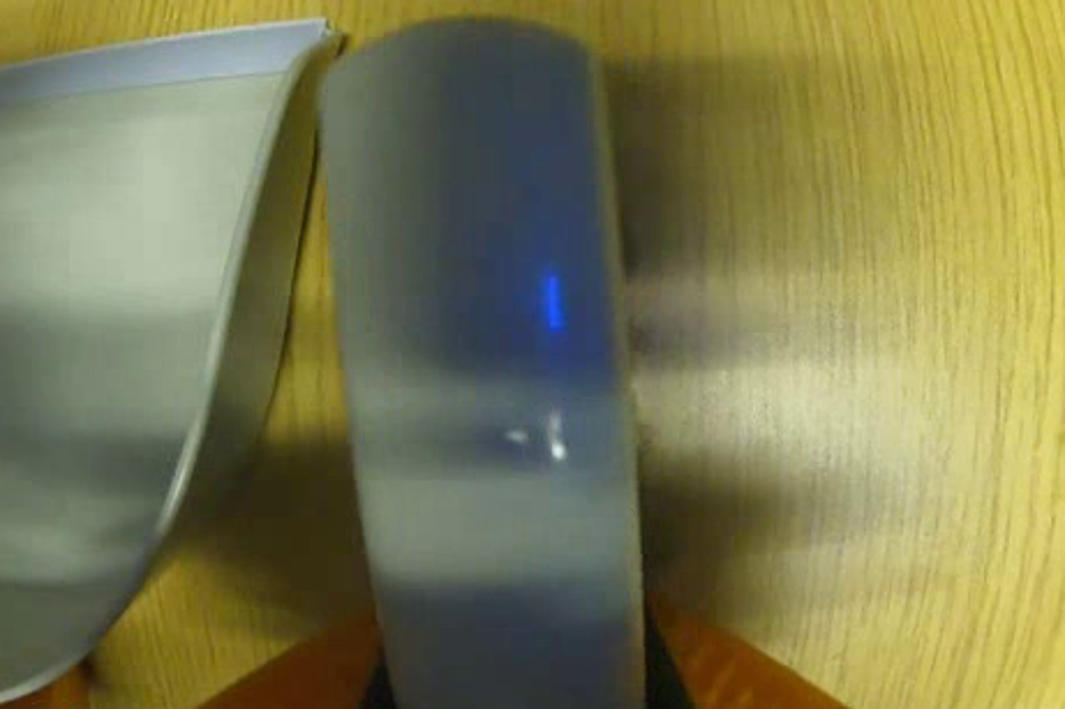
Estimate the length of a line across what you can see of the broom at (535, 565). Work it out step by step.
Physical size ≈ 3.8 cm
Edges: (372, 580), (642, 556)
Apparent size = sqrt((642 - 372)^2 + (580 - 556)^2) = 271 px
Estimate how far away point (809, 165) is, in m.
0.133
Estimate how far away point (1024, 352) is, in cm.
13.0
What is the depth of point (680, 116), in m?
0.135
